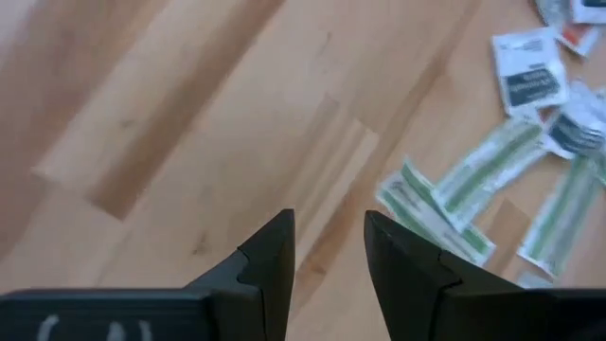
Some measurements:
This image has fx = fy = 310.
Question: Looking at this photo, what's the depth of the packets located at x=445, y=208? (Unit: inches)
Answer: around 7 in

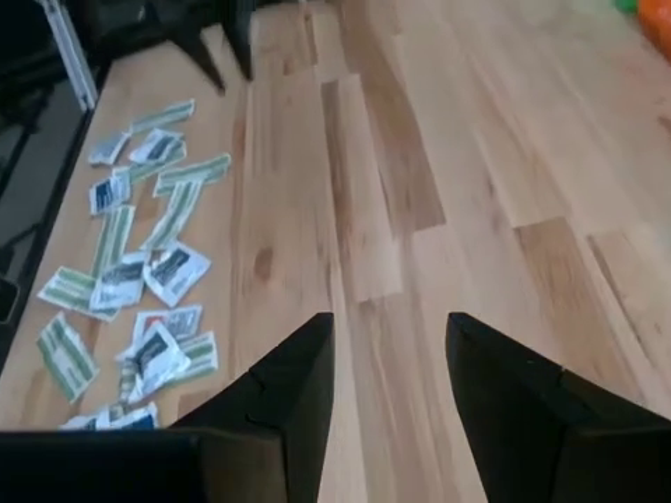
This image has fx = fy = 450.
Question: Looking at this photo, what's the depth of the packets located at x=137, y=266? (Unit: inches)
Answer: around 17 in

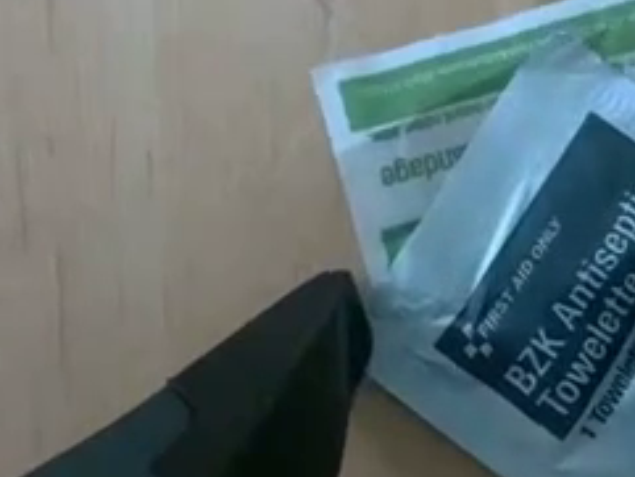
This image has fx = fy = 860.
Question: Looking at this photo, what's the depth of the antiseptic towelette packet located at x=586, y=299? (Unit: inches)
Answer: around 4 in

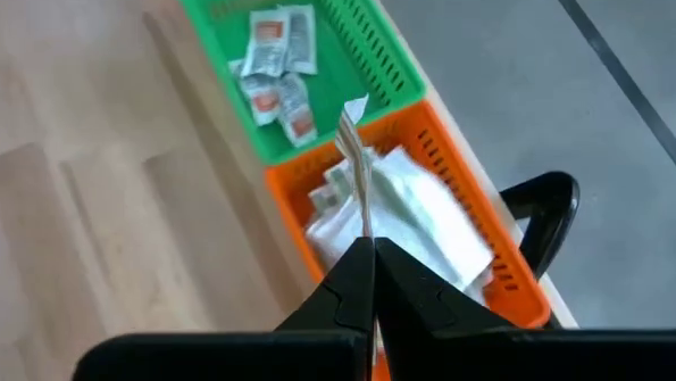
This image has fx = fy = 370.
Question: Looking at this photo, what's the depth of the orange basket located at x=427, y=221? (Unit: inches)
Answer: around 8 in

